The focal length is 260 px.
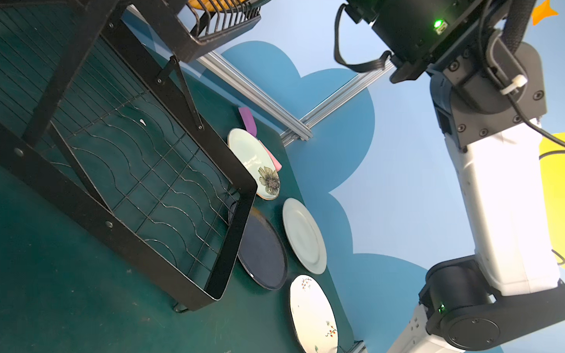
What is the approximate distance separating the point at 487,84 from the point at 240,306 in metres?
0.415

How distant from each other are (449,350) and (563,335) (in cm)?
50.8

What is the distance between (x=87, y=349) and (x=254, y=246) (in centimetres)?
33.9

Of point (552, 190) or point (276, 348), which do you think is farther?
point (552, 190)

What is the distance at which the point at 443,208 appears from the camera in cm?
75.8

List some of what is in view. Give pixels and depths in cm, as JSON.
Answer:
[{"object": "dark navy plate", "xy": [261, 252], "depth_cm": 54.8}]

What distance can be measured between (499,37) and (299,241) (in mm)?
584

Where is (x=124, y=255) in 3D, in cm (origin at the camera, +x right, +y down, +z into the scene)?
(-18.3, 8.6, 27.9)

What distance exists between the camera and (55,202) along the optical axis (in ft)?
0.825

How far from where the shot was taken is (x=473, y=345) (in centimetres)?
30.0

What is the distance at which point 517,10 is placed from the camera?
0.207 meters

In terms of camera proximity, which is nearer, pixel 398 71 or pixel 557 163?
pixel 398 71

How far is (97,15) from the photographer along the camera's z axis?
17.8 cm

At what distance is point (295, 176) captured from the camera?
1.017 metres

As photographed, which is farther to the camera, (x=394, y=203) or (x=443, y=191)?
(x=394, y=203)

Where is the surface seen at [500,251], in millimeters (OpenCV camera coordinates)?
(220, 72, 268)

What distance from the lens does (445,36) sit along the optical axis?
0.210 metres

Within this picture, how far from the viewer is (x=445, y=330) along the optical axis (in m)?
0.301
